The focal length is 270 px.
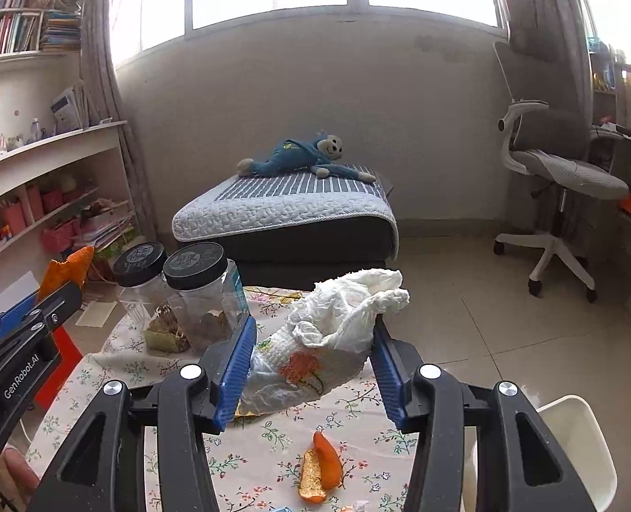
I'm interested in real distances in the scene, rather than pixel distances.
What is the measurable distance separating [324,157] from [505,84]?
3.224 ft

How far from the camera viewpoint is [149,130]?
3.484ft

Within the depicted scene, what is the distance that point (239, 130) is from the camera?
1.078 m

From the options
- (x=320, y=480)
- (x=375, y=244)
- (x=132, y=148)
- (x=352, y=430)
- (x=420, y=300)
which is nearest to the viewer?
(x=320, y=480)

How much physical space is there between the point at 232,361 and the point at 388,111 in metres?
1.176

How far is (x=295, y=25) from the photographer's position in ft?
2.747

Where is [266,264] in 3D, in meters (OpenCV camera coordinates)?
(-0.121, 0.021, 0.670)

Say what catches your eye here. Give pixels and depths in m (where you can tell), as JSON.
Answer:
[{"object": "office chair", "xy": [565, 175]}, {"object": "crumpled white tissue", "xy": [333, 332], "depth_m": 0.099}, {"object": "white bin", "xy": [577, 450]}]

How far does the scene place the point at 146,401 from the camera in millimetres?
63

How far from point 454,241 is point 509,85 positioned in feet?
2.554

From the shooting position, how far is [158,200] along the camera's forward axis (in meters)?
1.245

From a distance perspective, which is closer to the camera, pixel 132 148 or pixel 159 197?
pixel 132 148

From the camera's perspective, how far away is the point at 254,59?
0.917m

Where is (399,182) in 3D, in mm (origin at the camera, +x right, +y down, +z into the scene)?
(376, -328, 1163)

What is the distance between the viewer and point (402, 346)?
3.52 inches

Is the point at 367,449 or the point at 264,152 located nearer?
the point at 367,449

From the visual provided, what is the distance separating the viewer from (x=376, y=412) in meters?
0.291

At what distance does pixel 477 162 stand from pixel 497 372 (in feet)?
3.114
